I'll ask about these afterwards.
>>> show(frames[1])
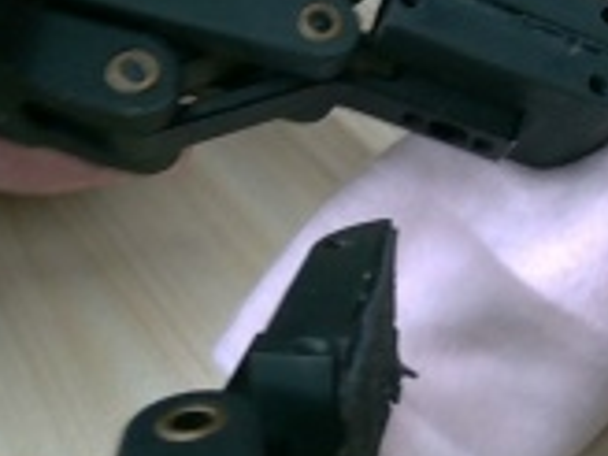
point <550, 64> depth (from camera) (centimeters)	10.0
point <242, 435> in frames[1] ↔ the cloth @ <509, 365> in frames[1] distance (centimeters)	5.8
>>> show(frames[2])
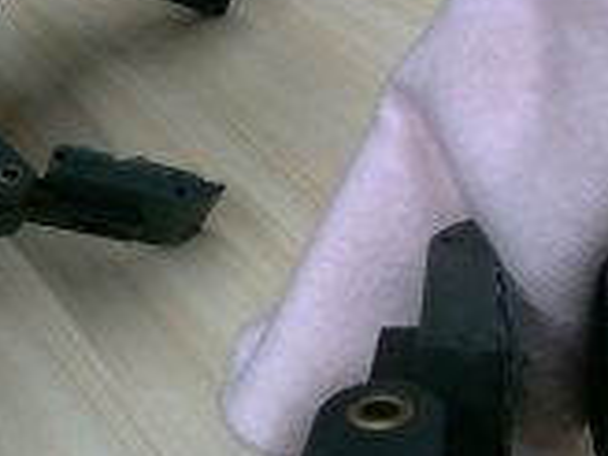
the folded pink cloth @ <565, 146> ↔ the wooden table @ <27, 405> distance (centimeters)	17.3
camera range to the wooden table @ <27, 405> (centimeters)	21.7
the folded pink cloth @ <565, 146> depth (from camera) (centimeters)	8.0
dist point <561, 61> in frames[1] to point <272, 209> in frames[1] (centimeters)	8.6
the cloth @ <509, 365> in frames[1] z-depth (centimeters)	11.1
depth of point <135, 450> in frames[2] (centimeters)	19.9
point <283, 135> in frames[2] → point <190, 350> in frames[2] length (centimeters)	6.6
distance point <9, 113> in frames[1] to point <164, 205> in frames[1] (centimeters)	9.0
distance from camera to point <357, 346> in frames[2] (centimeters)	10.6
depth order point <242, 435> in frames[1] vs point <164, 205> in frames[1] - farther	point <164, 205> in frames[1]
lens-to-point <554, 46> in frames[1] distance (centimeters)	10.0
